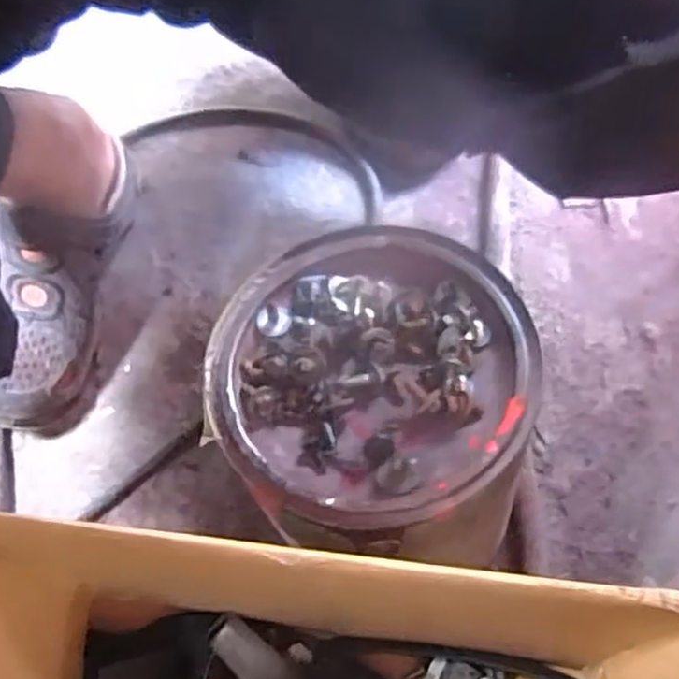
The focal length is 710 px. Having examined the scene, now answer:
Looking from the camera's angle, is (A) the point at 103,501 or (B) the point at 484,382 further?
(A) the point at 103,501

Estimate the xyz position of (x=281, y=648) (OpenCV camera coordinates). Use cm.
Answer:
(-3.5, 18.3, 39.6)

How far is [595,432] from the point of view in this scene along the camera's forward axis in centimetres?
51.9

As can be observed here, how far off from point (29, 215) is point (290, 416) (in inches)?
12.25

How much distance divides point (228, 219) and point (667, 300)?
1.201ft

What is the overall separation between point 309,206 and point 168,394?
0.679 ft

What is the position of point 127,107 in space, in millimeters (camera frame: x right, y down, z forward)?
(-194, -205, 749)

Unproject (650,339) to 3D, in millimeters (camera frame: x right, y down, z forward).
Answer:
(245, 2, 554)

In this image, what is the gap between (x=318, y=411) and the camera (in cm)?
35.3

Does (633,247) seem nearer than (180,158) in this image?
Yes

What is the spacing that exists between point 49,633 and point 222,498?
0.186m

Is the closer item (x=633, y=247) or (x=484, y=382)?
(x=484, y=382)

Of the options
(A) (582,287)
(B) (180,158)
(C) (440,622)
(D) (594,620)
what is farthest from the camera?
(B) (180,158)

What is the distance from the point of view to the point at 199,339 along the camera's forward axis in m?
0.567

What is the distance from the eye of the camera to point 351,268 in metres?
0.389

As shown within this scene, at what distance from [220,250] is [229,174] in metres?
0.079

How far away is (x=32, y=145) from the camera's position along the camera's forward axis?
56.6cm

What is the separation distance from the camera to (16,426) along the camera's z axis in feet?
1.822

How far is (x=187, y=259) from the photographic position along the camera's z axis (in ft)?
2.047

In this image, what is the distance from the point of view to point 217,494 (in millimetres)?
524

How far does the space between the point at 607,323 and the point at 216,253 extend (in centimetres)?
32.2

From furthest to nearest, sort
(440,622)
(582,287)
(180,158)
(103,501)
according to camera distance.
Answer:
(180,158) > (582,287) > (103,501) > (440,622)

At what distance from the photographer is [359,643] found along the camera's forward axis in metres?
0.401
